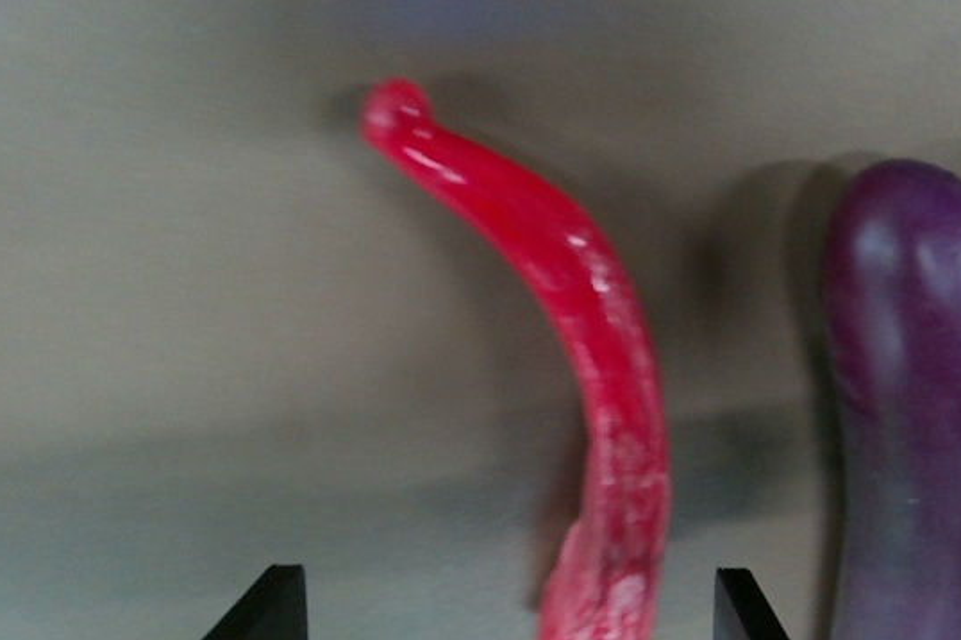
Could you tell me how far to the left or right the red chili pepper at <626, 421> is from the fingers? 26 mm right.
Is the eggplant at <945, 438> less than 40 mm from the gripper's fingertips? No.
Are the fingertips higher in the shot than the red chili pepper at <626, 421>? No.
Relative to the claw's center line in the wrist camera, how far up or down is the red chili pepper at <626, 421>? 41 mm up.
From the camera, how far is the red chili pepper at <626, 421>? 153 mm.
